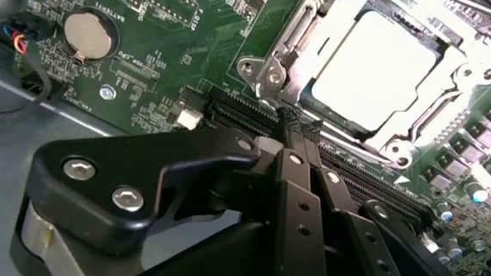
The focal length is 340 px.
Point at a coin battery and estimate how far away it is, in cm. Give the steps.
Location: (82, 31)
Endpoints: (66, 44), (114, 23)
Span in the image = √((114 − 66)² + (44 − 23)²) = 52 px
Real span ≈ 2.3 cm
Depth = focal length × real span / span in the image = 340 × 2.3 / 52 = 15.0 cm
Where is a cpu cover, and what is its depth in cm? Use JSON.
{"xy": [272, 70], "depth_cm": 15.0}
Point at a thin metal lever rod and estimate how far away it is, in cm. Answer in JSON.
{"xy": [475, 1], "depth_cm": 13.6}
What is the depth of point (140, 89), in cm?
16.5
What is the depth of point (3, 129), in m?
0.158
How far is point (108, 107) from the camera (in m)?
0.171
